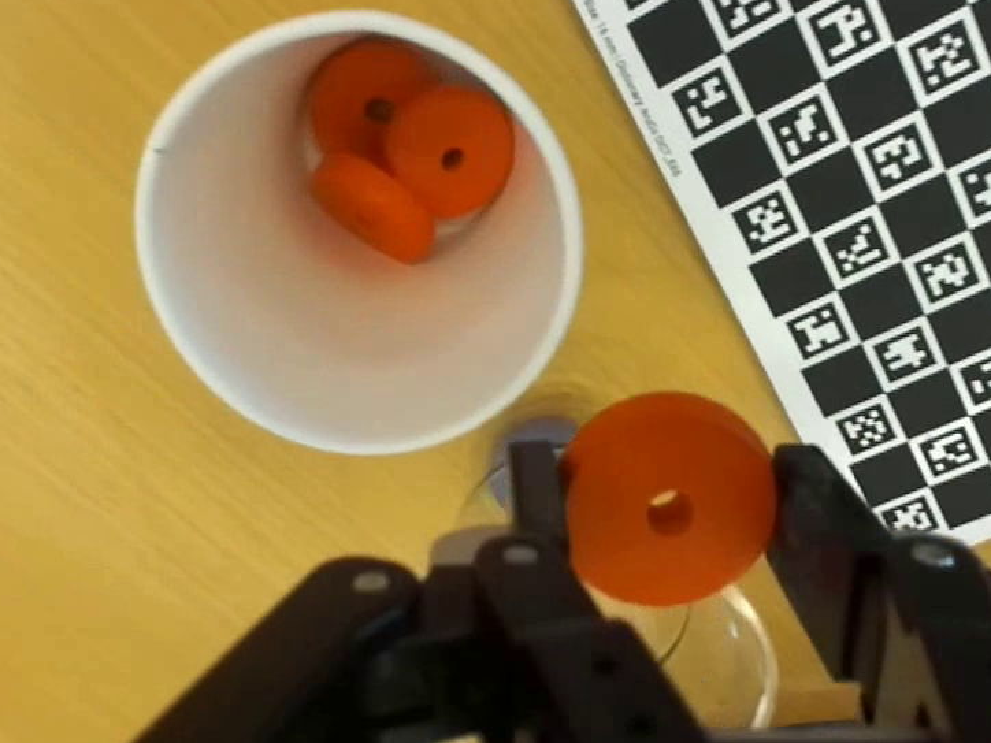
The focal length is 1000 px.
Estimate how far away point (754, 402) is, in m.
0.331
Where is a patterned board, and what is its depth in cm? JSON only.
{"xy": [990, 80], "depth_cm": 27.3}
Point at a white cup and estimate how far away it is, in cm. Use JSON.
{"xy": [368, 353], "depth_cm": 24.2}
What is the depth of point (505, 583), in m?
0.120
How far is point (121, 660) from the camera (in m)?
0.386
